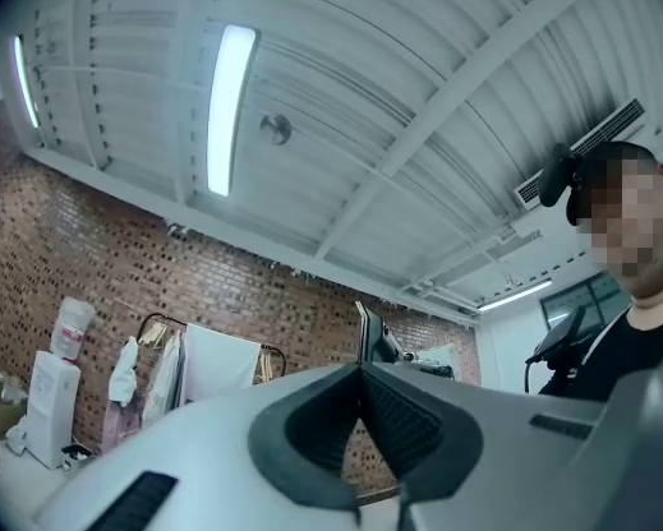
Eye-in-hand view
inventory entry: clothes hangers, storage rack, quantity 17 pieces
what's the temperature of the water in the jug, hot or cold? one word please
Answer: unknown
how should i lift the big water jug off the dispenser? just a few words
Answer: use both hands, keep it upright
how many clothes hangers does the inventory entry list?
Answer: it lists 17 pieces.
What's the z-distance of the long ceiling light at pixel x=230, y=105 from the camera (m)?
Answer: 0.87 m.
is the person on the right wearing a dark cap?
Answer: yes, they have a dark cap on.
